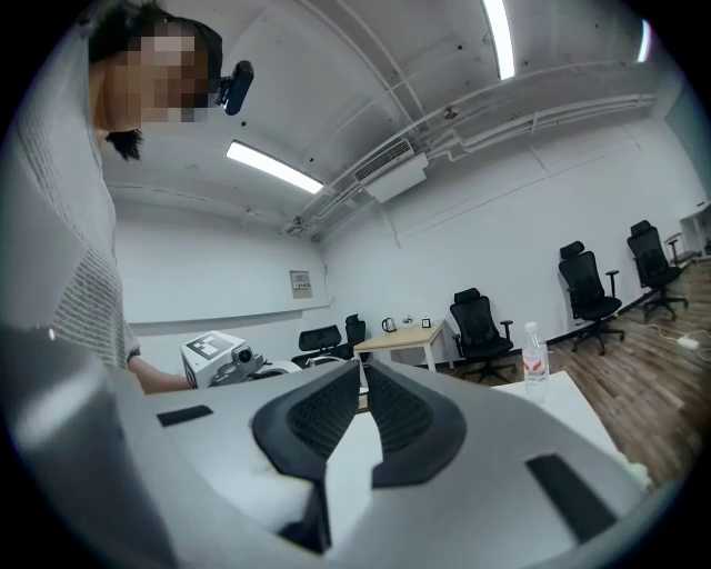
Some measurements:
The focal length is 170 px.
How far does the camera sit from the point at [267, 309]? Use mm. about 2560 millimetres
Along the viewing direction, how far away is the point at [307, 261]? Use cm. about 353.0 centimetres
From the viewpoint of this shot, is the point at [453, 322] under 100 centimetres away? no
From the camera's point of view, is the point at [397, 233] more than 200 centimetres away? yes
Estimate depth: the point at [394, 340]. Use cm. about 182.7 centimetres
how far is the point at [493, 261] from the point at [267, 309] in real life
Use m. about 3.516 metres
